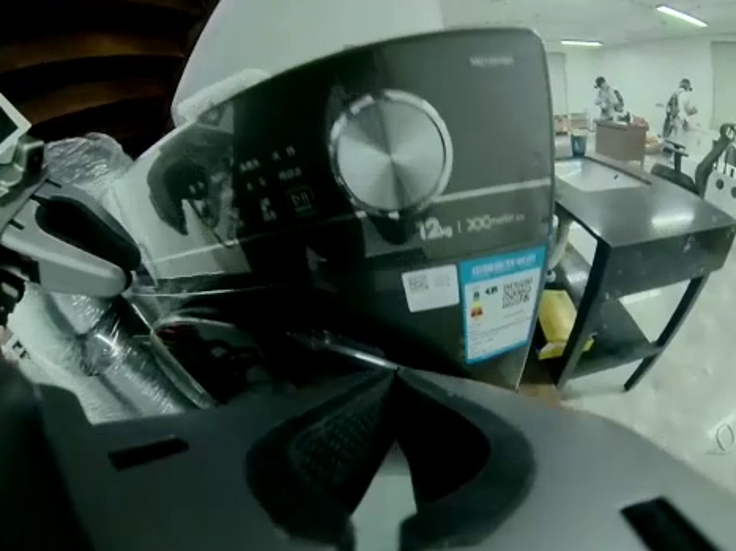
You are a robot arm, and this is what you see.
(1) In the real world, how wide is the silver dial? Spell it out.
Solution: Six centimetres
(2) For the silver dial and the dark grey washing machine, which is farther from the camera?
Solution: The dark grey washing machine
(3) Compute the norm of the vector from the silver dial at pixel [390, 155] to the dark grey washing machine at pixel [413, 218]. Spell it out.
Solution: Four centimetres
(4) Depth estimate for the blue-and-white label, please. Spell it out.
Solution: Eighteen centimetres
